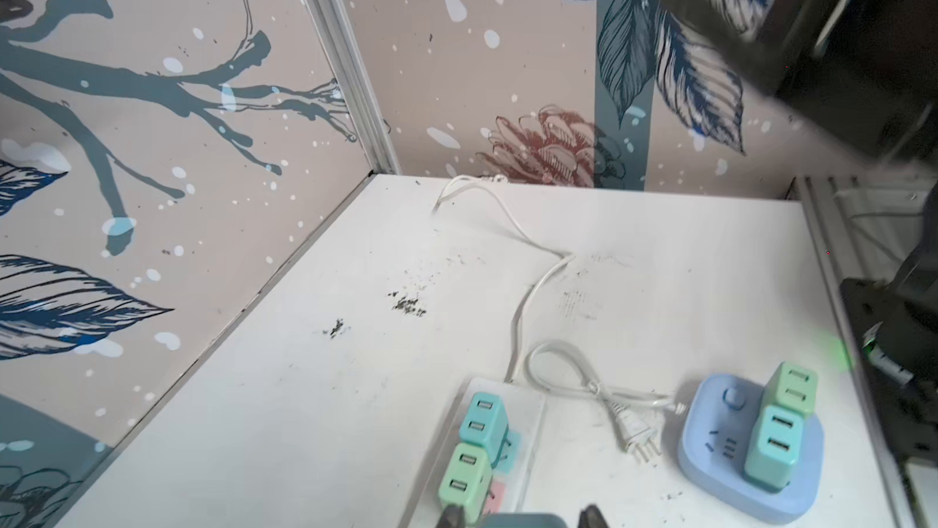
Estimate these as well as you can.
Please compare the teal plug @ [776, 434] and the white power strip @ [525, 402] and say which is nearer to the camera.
The teal plug, by the look of it.
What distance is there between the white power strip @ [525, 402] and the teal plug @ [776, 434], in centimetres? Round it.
About 20 centimetres, straight-line.
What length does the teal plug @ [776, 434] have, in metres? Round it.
Roughly 0.05 metres.
